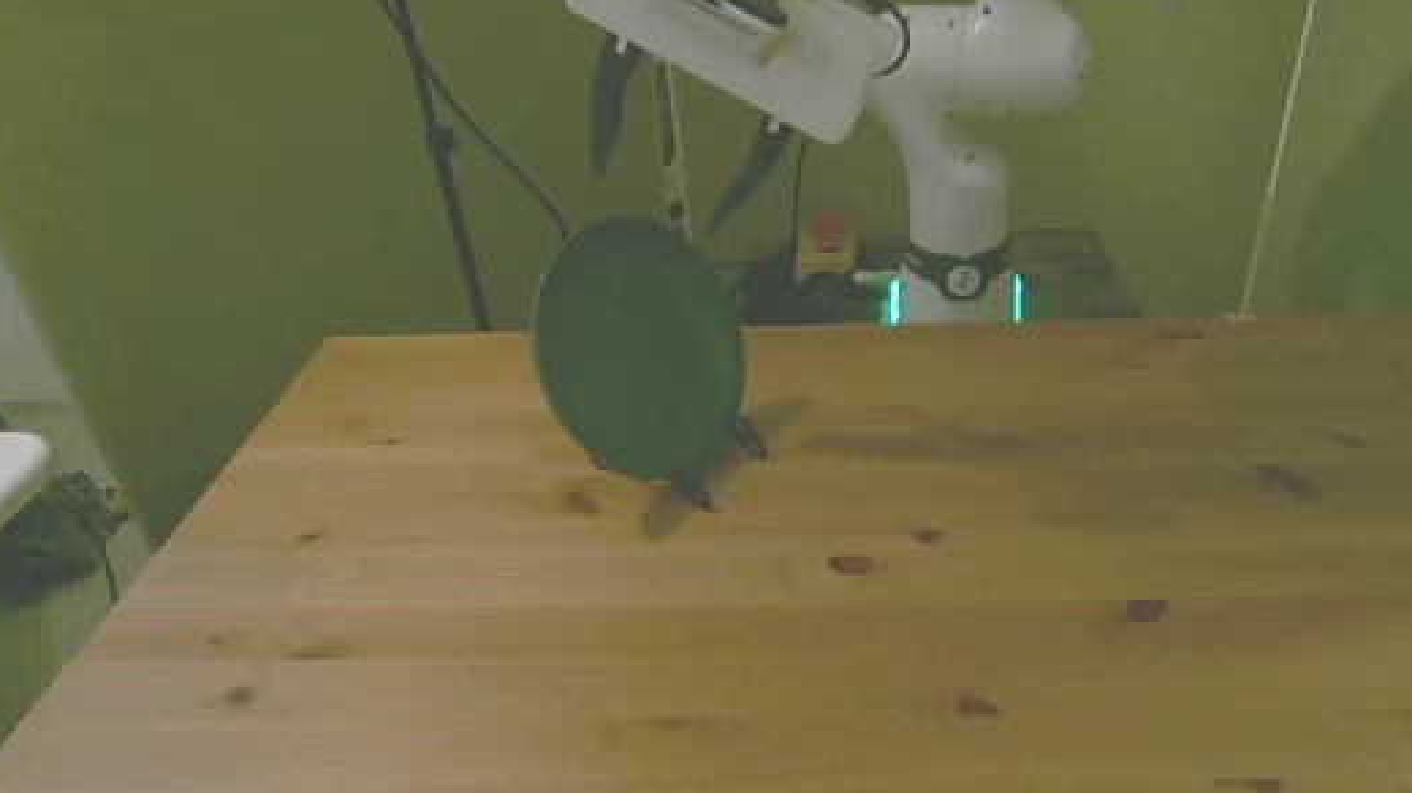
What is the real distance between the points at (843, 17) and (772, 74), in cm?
5.5
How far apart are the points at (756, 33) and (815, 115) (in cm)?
6.0
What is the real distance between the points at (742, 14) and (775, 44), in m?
0.026
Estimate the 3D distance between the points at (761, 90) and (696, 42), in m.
0.049
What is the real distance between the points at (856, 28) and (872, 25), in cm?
1.4
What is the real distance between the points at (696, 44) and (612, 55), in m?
0.060
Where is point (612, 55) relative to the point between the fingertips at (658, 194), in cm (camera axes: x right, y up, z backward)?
-2.2, 7.7, 5.4
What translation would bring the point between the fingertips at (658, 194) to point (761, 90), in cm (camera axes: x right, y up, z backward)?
7.3, 5.0, 7.0
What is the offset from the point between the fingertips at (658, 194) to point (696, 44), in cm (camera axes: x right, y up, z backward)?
3.4, 7.6, 7.6
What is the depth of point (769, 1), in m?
0.621
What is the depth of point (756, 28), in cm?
63.7
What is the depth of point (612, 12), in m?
0.647
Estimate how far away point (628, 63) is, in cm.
66.9
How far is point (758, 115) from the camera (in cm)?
66.9
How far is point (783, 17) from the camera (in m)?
0.628
